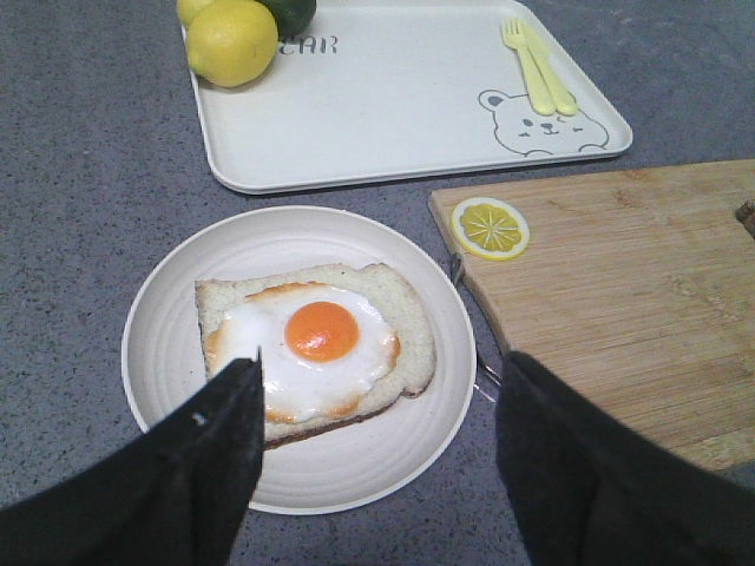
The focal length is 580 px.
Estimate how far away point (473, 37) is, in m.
0.62
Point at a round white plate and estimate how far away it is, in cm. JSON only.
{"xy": [345, 468], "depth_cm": 30.9}
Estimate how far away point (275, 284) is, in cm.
35.6
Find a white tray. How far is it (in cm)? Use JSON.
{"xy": [373, 97], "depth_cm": 53.0}
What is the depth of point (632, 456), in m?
0.08
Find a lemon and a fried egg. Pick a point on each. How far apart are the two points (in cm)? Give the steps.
Lemon: pixel (488, 226), depth: about 42.2 cm
Fried egg: pixel (326, 342), depth: about 32.8 cm
Gap across the image: about 13.1 cm
Depth gap = 42.2 - 32.8 = 9.4 cm
Straight-line distance = sqrt(gap across the image^2 + depth gap^2) = sqrt(13.1^2 + 9.4^2) = 16.1 cm
